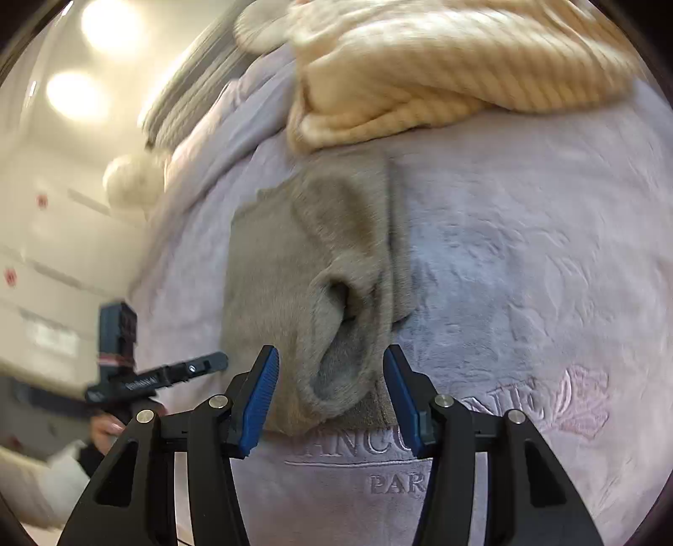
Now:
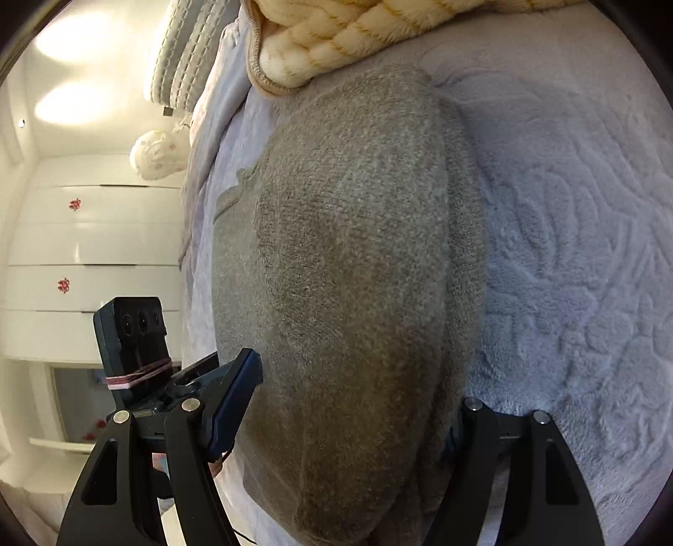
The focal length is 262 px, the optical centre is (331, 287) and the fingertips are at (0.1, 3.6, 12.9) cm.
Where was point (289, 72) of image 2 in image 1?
[321, 139]
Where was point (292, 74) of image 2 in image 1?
[322, 141]
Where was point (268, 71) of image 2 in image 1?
[305, 135]
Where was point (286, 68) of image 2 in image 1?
[320, 137]
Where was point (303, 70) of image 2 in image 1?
[329, 141]
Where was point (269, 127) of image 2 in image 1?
[286, 169]
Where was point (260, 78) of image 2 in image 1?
[297, 137]
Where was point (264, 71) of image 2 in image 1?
[302, 134]
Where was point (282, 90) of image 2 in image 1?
[308, 148]
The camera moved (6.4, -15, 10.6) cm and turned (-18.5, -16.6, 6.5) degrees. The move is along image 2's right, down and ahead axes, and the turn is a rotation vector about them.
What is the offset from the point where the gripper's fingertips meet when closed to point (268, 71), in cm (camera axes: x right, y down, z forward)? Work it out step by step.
Same point in image 1: (305, 135)
Lens distortion: too large to triangulate
Estimated depth ~ 15.5 cm
Right of the camera ~ -5.2 cm
Down from the camera ~ -17.8 cm
Offset = (right, down, depth) - fingertips = (-5.2, -17.8, 15.5) - (0.1, 3.6, 12.9) = (-5.3, -21.4, 2.6) cm
Between the fingers? no
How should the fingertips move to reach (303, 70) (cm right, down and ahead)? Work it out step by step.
Same point in image 1: (329, 141)
Lens distortion: too large to triangulate
Estimated depth ~ 14.4 cm
Right of the camera ~ -2.1 cm
Down from the camera ~ -16.2 cm
Offset = (right, down, depth) - fingertips = (-2.1, -16.2, 14.4) - (0.1, 3.6, 12.9) = (-2.2, -19.8, 1.5) cm
Between the fingers? no
